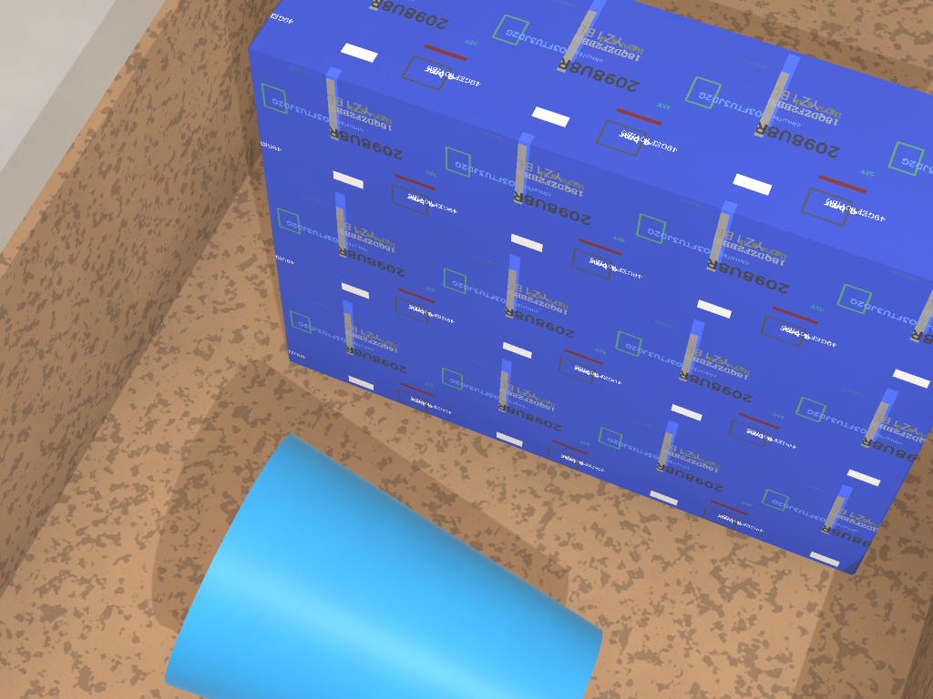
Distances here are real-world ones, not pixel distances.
the spot at pixel 690,248 → the spot at pixel 431,389 length: 0.145 meters
proximity winner the spot at pixel 100,75 vs the cup seen at 366,603: the cup seen at 366,603
distance the cup seen at 366,603 to the spot at pixel 136,456: 0.157 meters
the spot at pixel 545,88 → the spot at pixel 100,75 length: 0.276 meters
